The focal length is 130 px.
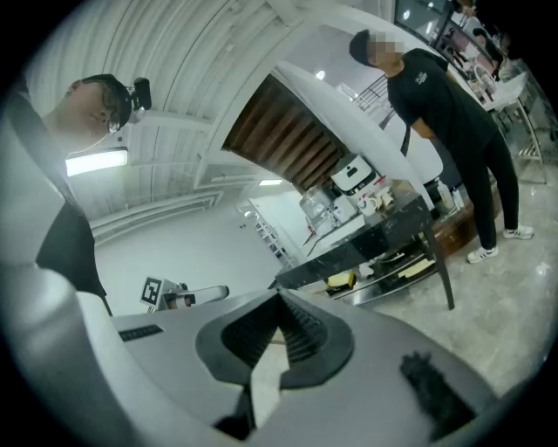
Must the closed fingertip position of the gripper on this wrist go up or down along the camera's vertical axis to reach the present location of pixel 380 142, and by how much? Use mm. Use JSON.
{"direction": "up", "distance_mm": 752}

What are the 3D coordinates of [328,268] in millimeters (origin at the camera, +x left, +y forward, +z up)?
(-280, 713, -265)

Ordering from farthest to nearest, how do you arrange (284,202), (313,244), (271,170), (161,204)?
1. (284,202)
2. (271,170)
3. (161,204)
4. (313,244)

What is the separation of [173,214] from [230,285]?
1677mm

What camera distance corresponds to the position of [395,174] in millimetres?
1054

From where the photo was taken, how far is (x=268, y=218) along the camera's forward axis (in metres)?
3.416

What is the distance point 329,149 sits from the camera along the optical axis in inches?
96.91

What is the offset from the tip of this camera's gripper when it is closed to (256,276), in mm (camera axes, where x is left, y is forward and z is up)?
(465, 2465, -1049)

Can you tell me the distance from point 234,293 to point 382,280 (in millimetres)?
2203

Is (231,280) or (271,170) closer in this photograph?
(231,280)

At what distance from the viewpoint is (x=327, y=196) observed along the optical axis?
6.815ft

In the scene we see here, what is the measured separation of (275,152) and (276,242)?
7.039 feet

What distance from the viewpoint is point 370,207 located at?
645 mm

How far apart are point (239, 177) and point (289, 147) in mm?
1254

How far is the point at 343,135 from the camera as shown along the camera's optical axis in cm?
185.5

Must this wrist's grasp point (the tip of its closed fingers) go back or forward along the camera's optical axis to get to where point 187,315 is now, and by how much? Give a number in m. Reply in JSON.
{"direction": "back", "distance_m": 0.046}

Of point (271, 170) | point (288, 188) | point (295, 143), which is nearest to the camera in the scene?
point (295, 143)

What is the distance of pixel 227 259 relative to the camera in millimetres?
2388

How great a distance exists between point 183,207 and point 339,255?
2.737 meters

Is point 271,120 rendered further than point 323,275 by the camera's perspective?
Yes

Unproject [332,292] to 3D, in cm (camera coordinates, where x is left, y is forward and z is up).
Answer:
(-50.0, 111.0, -66.4)

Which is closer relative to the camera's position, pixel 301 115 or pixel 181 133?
pixel 181 133

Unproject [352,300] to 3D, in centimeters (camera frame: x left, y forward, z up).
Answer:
(-55.9, 84.7, -59.8)

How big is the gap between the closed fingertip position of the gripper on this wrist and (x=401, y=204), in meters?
0.676

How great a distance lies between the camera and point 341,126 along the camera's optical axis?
5.022 feet

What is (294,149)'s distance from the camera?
2.342 meters

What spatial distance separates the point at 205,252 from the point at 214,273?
41.4 cm
